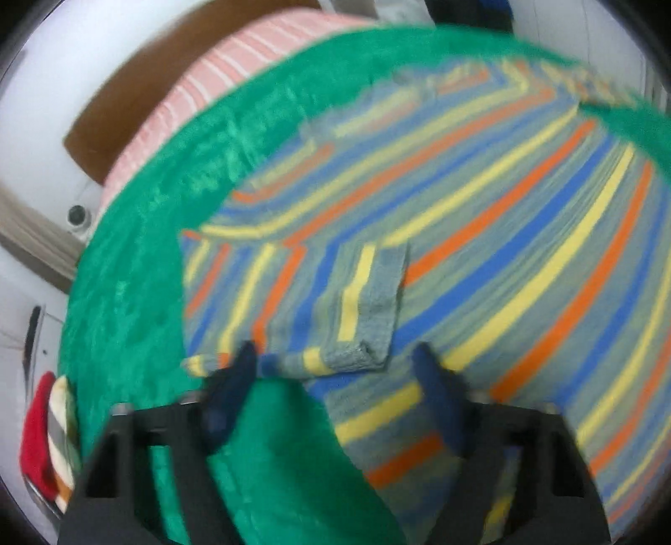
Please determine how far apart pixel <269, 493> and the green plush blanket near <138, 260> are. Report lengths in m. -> 0.345 meters
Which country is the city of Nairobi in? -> Kenya
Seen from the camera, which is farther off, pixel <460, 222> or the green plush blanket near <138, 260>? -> the green plush blanket near <138, 260>
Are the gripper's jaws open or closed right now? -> The gripper is open.
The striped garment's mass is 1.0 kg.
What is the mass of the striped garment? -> The striped garment's mass is 1.0 kg.
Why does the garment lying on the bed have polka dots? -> It has stripes, not polka dots.
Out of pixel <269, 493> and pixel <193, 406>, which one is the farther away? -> pixel <269, 493>
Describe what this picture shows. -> A wrist or gripper camera looks down past two dark fingers at a striped long-sleeved garment spread out on a bed.
